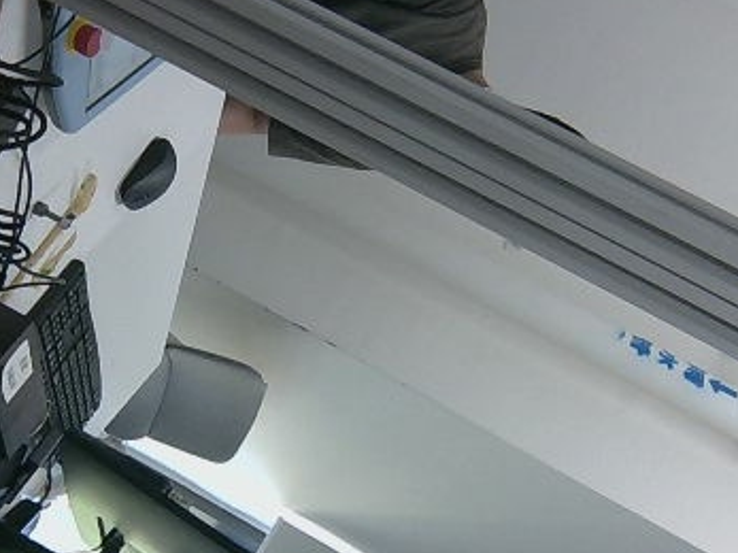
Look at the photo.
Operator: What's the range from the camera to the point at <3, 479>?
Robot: 126 cm
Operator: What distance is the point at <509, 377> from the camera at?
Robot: 258 cm
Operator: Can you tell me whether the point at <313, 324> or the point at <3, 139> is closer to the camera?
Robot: The point at <3, 139>
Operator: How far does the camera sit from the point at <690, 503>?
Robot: 247 cm
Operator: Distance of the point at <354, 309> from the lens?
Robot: 259 cm
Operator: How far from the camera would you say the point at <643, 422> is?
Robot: 260 cm
